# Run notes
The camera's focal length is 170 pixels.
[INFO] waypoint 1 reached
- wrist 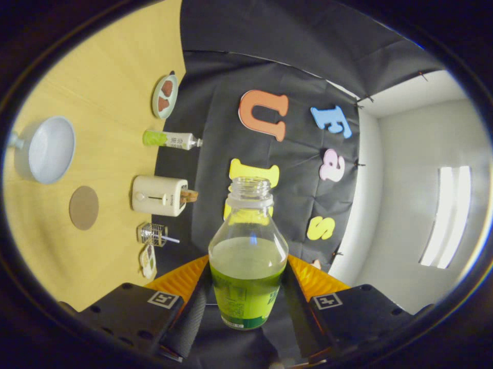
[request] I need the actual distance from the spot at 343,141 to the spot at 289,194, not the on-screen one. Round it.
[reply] 25 inches
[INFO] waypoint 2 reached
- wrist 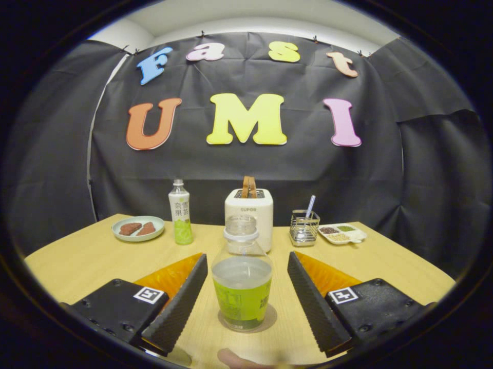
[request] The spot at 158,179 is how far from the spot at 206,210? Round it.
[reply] 11 inches
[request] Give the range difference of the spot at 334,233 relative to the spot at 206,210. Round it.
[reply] -8 inches
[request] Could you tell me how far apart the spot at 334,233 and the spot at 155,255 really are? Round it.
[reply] 22 inches
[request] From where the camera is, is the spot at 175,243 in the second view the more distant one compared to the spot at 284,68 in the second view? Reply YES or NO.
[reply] NO
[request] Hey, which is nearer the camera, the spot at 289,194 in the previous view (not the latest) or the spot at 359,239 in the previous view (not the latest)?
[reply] the spot at 289,194 in the previous view (not the latest)
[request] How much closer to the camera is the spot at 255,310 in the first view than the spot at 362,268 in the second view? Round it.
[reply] 7 inches
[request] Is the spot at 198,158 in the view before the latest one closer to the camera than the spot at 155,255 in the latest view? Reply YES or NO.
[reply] NO
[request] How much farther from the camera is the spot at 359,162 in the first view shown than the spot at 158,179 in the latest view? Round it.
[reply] 15 inches
